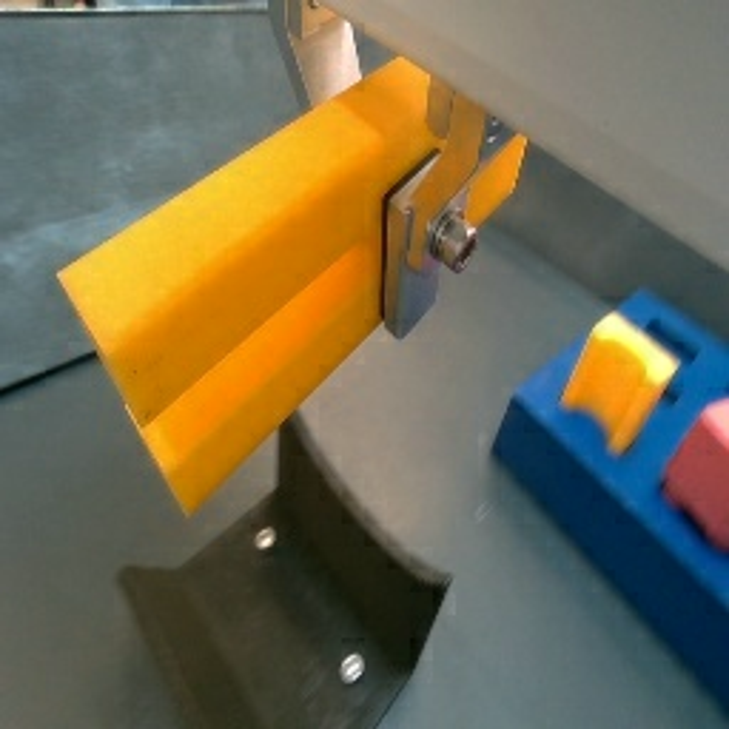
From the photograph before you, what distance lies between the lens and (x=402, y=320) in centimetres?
13.2

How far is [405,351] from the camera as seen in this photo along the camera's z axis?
1.349ft

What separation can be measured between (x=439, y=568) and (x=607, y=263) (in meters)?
0.369

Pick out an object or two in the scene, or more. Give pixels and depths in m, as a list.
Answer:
- dark fixture (286, 613): 0.247 m

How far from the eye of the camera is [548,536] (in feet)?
1.026

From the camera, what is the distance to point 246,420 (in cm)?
11.2

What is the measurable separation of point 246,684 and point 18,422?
21.3 centimetres

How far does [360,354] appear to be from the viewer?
398 mm

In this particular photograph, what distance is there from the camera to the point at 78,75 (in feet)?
1.166

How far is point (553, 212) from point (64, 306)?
1.682 feet

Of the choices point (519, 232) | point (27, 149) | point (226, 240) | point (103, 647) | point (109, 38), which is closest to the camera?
point (226, 240)

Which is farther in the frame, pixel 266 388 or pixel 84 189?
pixel 84 189

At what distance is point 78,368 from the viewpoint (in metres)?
0.338

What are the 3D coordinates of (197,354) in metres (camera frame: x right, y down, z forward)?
(-0.033, -0.002, 0.092)

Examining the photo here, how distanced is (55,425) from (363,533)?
0.227 metres

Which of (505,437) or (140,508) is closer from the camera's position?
(140,508)

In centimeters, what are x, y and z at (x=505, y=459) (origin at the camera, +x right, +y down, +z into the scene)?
(11.5, 5.5, 34.2)

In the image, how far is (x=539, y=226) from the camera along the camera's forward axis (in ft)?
1.796
